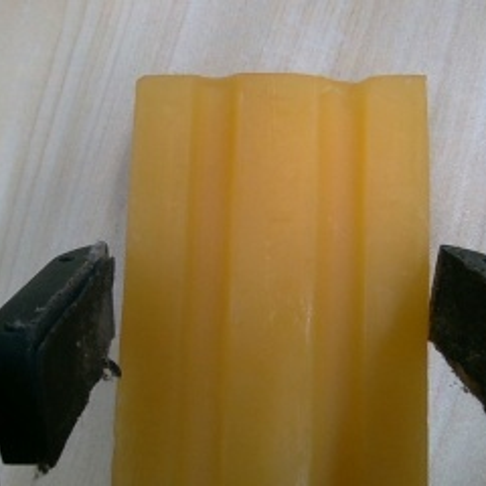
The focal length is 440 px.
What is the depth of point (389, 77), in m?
0.10
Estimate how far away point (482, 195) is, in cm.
12.9
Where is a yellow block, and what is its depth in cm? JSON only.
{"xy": [272, 391], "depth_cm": 9.8}
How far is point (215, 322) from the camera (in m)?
0.10
